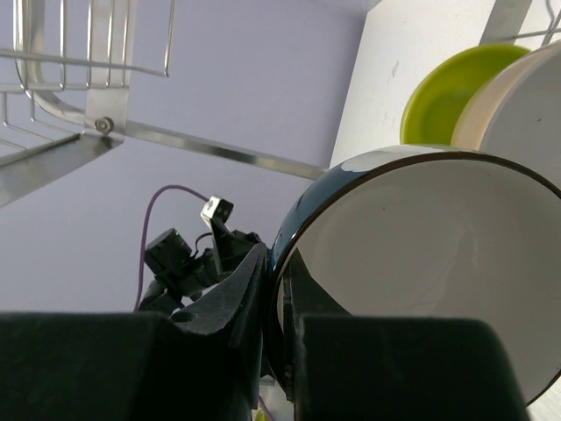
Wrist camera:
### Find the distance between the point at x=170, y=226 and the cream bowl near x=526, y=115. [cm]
roughly 84.2 cm

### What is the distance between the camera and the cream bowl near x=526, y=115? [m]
roughly 0.166 m

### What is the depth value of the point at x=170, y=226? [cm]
roughly 89.1 cm

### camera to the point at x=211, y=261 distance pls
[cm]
roughly 57.0 cm

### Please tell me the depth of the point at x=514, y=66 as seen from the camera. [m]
roughly 0.173 m

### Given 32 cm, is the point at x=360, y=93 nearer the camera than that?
no

